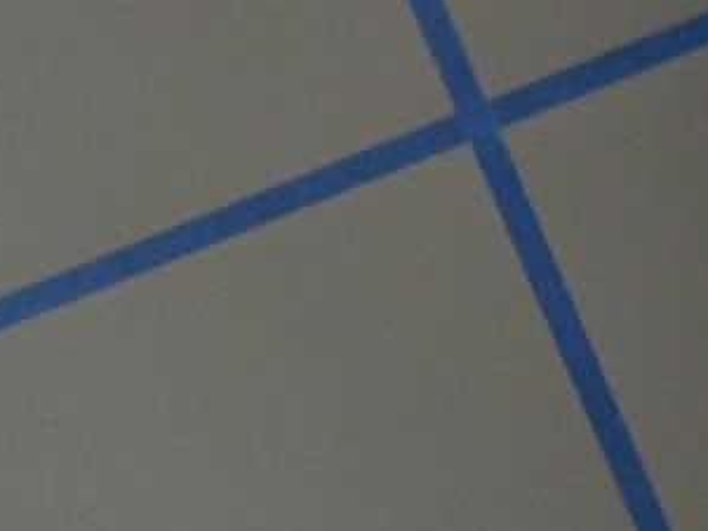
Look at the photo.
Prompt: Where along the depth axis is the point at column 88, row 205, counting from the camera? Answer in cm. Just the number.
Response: 34.5

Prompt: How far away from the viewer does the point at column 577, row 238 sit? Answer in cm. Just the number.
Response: 34.3

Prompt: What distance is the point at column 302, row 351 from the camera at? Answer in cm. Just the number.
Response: 34.9

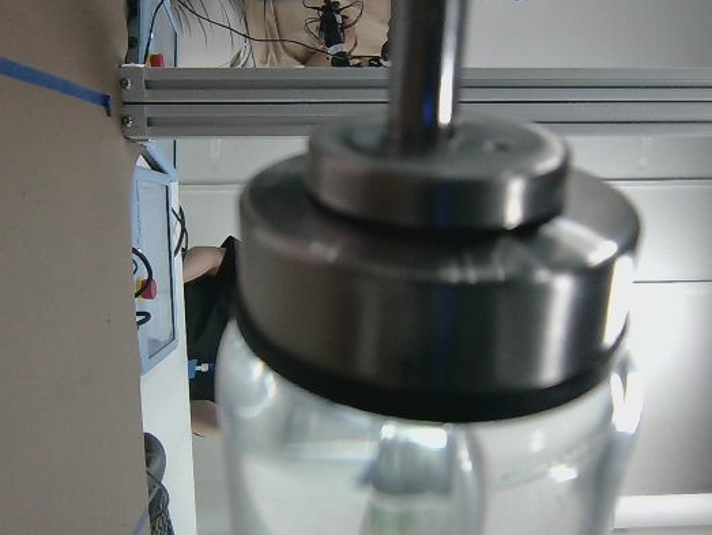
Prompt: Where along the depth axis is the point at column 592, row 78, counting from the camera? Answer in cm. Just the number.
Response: 58.4

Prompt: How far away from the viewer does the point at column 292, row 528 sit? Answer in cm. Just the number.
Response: 25.1

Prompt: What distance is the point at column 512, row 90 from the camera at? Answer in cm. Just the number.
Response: 57.6

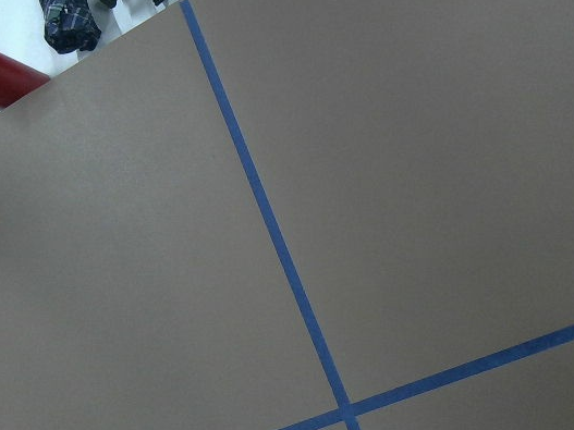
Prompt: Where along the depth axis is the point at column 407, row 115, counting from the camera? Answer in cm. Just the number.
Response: 41.2

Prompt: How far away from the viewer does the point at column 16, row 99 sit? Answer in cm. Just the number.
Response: 59.8

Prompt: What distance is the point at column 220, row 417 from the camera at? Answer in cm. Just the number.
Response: 43.8

